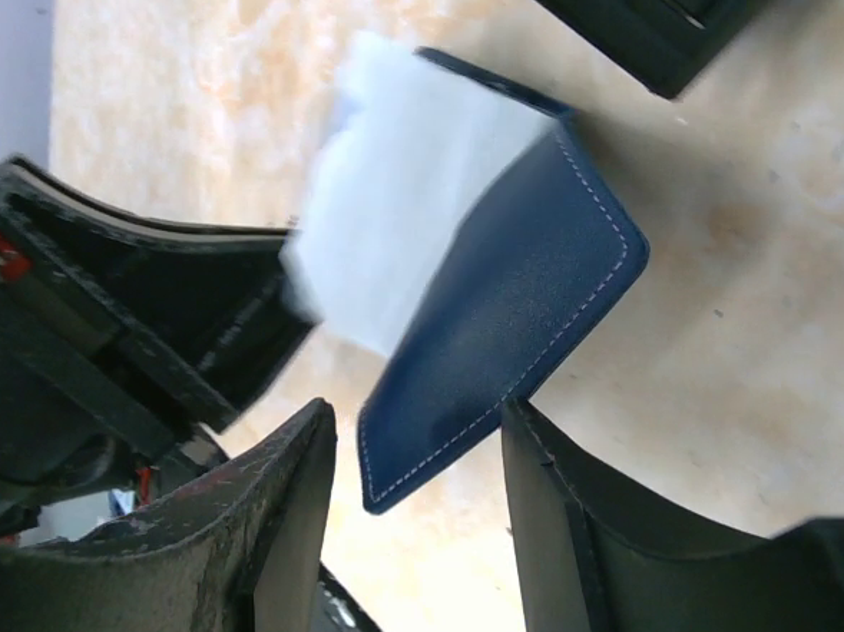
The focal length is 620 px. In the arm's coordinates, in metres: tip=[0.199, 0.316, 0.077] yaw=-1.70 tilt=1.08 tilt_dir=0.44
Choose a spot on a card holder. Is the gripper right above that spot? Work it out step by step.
Card holder: at (545, 262)
Spot straight below the gripper: (446, 406)
Error right in the picture ≈ 0.029 m
Error up in the picture ≈ 0.035 m
Picture right, in the arm's axes = (cos(yaw), sin(yaw)) = (cos(-1.70), sin(-1.70)) = (-0.129, -0.992)
Picture up, in the arm's axes = (-sin(yaw), cos(yaw)) = (0.992, -0.129)
Move = error right × picture right + error up × picture up = 0.029 × (-0.129, -0.992) + 0.035 × (0.992, -0.129) = (0.031, -0.033) m
Goal = tip + move = (0.199, 0.316) + (0.031, -0.033) = (0.230, 0.283) m
Length of the move = √(0.031² + (-0.033)²) = 0.045 m
Lined up (within 0.02 m)? 0.045 ≥ 0.02, so no
